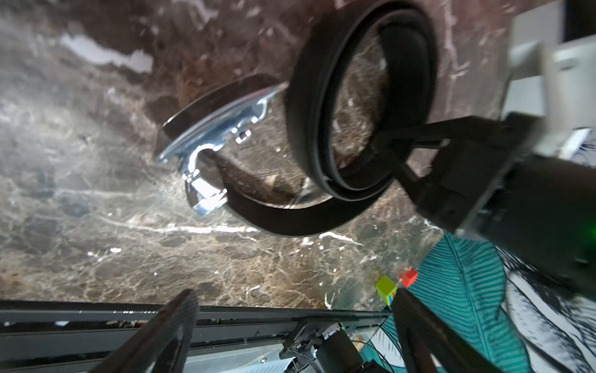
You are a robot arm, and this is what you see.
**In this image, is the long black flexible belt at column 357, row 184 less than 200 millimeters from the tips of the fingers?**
yes

